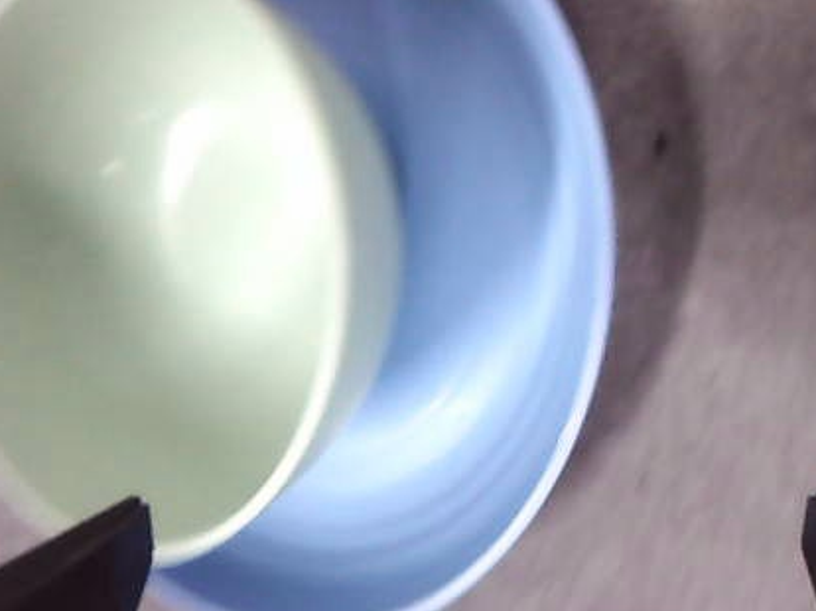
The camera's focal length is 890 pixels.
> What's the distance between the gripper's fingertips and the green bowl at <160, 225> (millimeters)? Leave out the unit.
176
